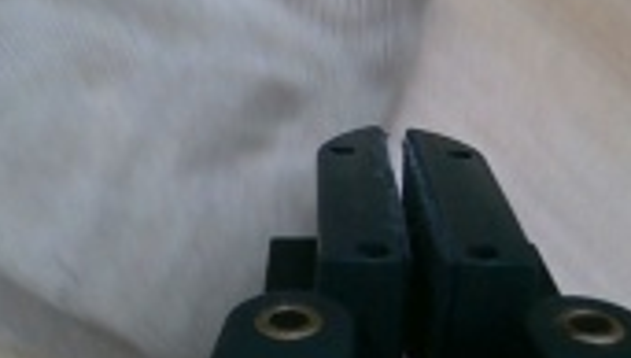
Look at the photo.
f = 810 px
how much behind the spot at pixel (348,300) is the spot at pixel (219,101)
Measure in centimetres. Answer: 2.7 cm
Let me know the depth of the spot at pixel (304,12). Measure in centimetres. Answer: 10.9 cm
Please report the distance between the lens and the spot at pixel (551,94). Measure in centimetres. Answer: 13.9 cm
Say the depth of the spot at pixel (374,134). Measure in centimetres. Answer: 9.7 cm
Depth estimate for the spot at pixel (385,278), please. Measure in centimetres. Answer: 7.3 cm
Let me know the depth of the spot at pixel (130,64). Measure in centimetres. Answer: 10.2 cm
